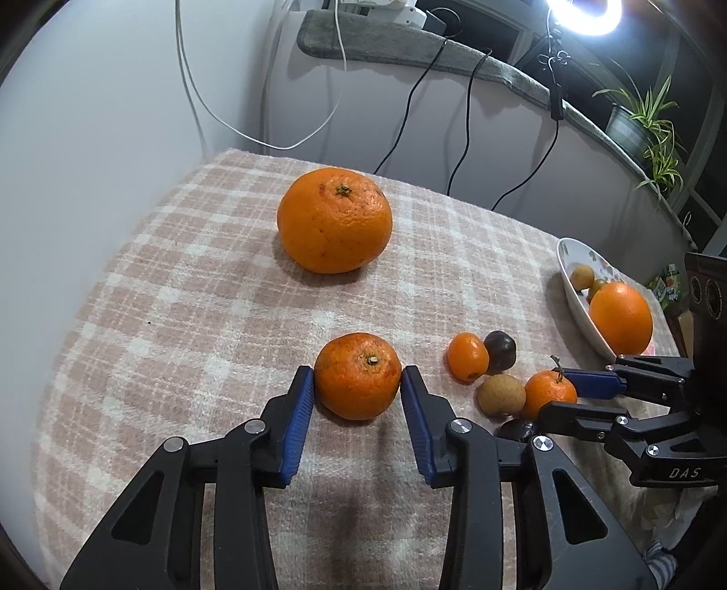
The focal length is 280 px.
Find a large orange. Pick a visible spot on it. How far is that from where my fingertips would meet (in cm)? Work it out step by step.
Where the fingertips would meet: at (357, 374), depth ≈ 13.1 cm
Large orange: at (334, 216), depth ≈ 14.3 cm
Forward = object depth − fingertip depth = 14.3 − 13.1 = 1.2 cm
Right of the fingertips ≈ -1.2 cm
Down from the fingertips ≈ -8.0 cm
Distance = √(forward² + right² + down²) = √(1.2² + (-1.2)² + (-8.0)²) = 8.2 cm
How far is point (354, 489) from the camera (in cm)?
10.1
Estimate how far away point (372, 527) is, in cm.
9.1
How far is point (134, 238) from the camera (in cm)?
15.7
